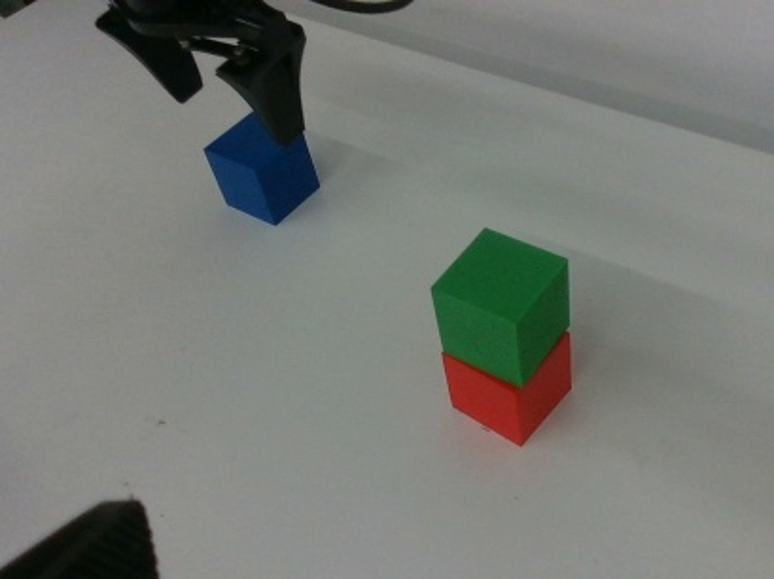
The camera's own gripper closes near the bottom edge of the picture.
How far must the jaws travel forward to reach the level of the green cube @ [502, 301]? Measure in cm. 28.5 cm.
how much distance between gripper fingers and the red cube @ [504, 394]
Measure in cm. 32.5 cm.
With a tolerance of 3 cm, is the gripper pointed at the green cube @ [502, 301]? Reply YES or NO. NO.
